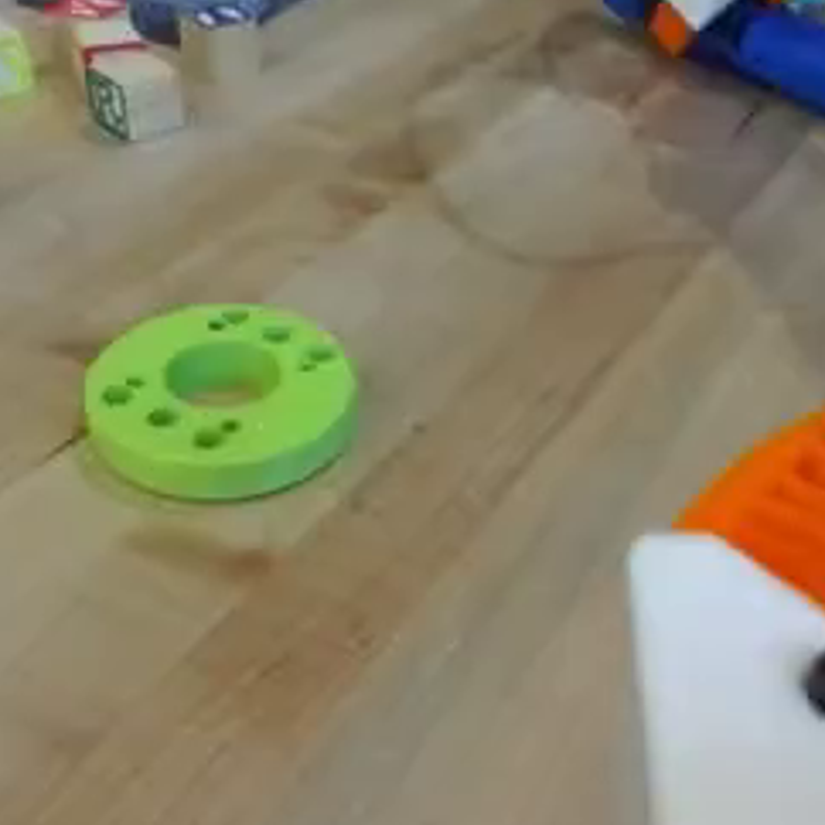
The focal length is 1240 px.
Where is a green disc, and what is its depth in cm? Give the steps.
Position in the image: (223, 383)
Endpoints: (86, 402), (356, 402)
Size in pixels = 356 - 86 = 270 px
Physical size ≈ 8.6 cm
Depth = focal length · physical size / size in pixels = 1240 · 8.6 / 270 = 39.5 cm
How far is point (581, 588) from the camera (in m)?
0.387
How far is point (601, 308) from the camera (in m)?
0.512
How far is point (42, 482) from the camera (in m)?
0.397
